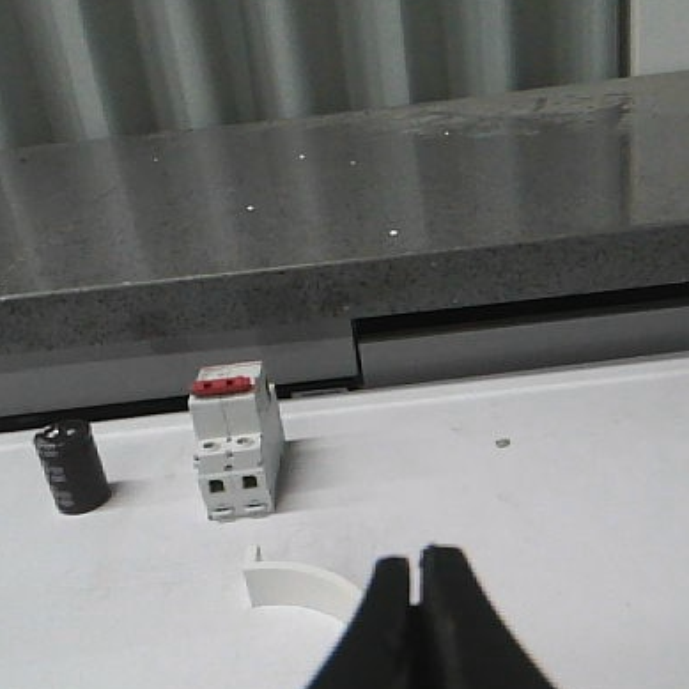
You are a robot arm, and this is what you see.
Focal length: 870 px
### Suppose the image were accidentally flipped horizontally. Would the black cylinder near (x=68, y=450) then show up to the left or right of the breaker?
right

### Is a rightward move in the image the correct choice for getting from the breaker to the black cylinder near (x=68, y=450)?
no

